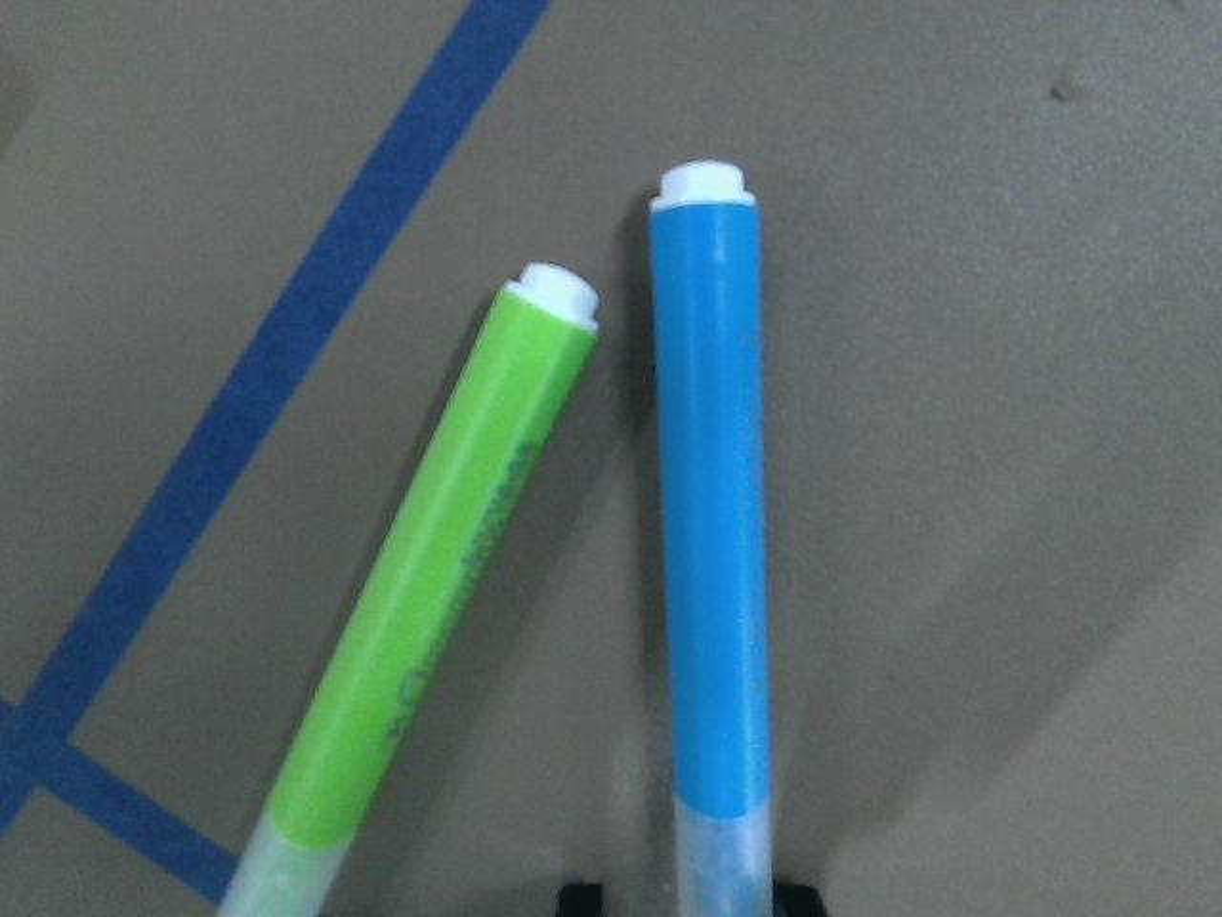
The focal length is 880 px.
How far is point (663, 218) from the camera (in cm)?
12.6
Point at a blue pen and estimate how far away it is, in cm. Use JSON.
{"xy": [701, 214], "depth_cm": 12.3}
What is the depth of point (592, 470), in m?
0.145
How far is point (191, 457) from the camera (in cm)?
14.7
